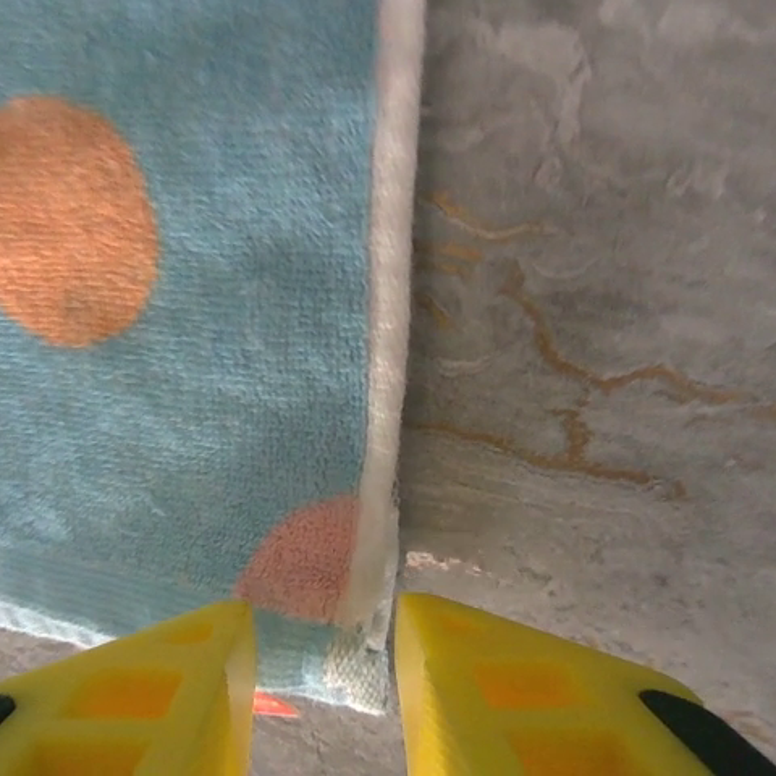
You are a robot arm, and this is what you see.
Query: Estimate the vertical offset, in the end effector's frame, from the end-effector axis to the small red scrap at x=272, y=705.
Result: 4.4cm down in the tool frame.
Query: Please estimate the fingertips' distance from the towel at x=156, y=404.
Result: Approximately 5.3cm.
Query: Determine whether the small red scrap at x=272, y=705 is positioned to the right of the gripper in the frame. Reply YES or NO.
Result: NO.
